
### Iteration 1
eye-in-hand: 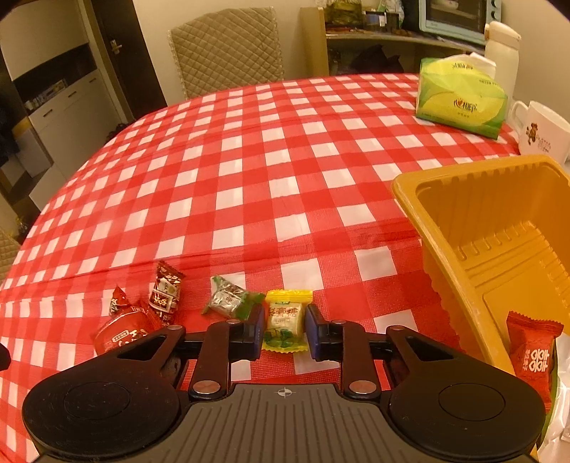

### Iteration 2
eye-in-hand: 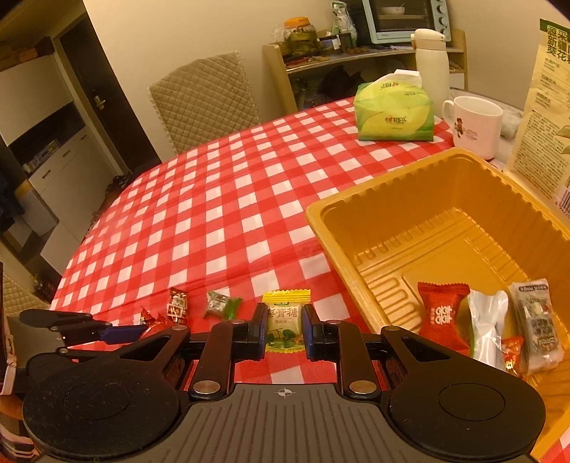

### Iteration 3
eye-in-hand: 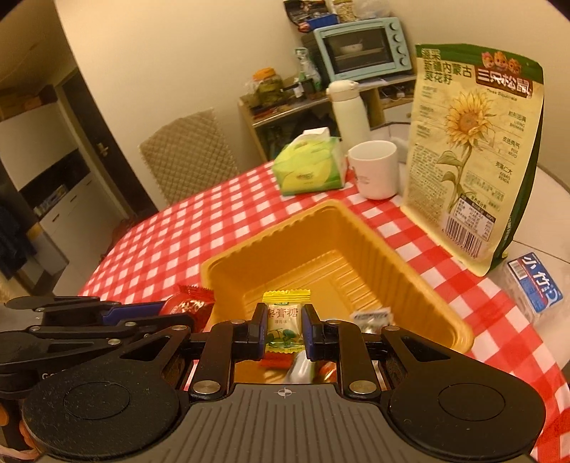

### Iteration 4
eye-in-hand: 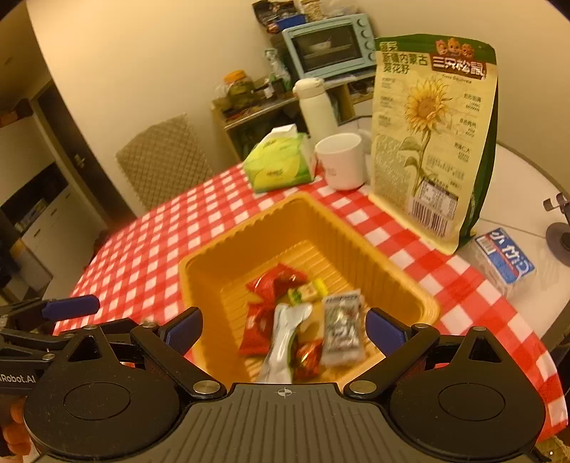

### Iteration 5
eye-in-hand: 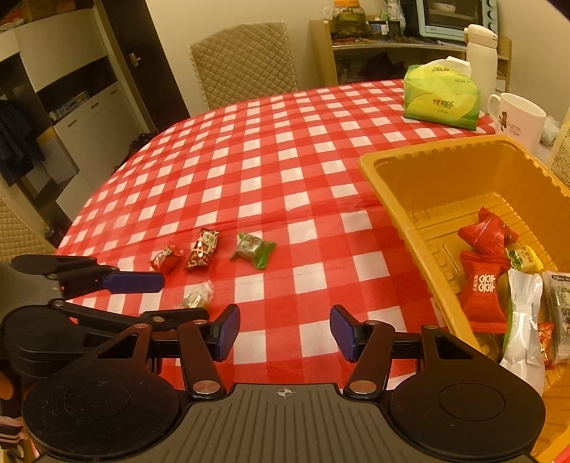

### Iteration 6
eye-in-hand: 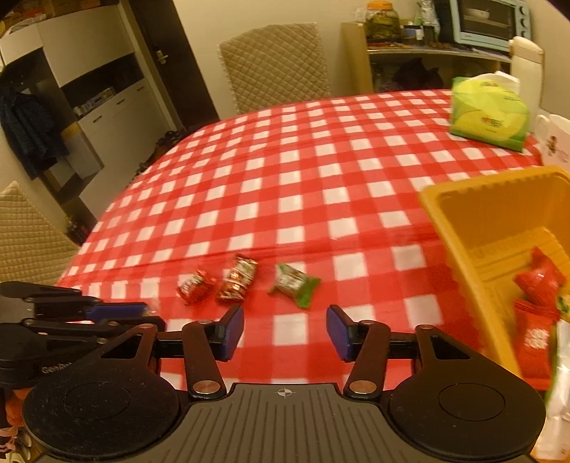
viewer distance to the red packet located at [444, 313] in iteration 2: 0.175 metres
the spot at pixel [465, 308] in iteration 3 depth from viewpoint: 0.242 metres
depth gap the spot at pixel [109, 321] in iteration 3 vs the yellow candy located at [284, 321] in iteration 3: 0.024 metres
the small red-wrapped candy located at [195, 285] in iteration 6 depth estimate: 0.247 metres
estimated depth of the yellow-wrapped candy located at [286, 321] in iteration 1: 0.137 metres
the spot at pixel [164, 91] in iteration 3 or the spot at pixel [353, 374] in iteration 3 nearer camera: The spot at pixel [353, 374] in iteration 3
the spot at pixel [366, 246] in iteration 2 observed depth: 0.270 metres
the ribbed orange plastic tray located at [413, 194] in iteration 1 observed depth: 0.139 metres
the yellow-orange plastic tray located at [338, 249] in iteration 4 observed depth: 0.322 metres
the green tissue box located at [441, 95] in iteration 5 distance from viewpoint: 0.321 metres
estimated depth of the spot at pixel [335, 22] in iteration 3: 0.881 metres
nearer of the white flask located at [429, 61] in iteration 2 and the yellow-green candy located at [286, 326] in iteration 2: The yellow-green candy
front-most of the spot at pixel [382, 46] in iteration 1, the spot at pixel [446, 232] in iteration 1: The spot at pixel [446, 232] in iteration 1
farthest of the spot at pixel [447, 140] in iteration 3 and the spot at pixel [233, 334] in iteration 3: The spot at pixel [447, 140] in iteration 3
